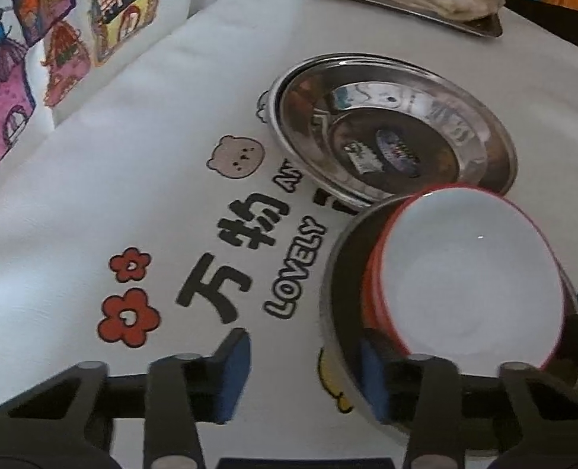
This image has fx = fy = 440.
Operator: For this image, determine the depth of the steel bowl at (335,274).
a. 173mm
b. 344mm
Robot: a
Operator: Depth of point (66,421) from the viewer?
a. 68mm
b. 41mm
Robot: a
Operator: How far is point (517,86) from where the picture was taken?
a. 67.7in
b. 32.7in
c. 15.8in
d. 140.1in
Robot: c
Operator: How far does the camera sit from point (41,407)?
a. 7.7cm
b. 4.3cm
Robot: a
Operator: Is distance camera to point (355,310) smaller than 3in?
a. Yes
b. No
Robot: b
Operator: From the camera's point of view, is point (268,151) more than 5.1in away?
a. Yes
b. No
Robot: a
